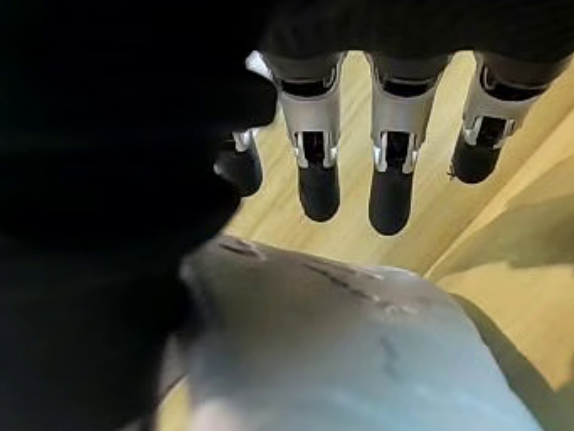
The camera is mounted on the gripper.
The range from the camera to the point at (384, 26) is 7 centimeters.
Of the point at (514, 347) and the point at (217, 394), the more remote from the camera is the point at (514, 347).
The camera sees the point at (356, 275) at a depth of 11 centimeters.
